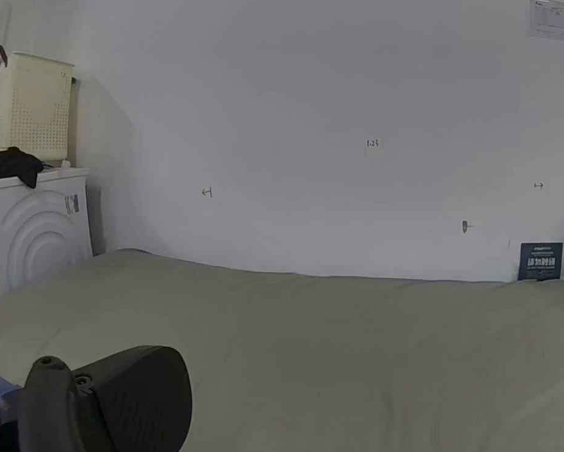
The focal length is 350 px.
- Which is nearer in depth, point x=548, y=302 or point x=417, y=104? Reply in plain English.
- point x=548, y=302
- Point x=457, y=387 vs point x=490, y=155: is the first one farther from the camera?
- No.
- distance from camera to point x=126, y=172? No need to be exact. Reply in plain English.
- About 152 cm.
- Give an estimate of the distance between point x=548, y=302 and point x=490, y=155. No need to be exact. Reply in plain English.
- That's roughly 54 cm.
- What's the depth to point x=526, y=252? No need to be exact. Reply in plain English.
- Close to 103 cm.
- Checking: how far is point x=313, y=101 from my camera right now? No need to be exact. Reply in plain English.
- Roughly 118 cm.
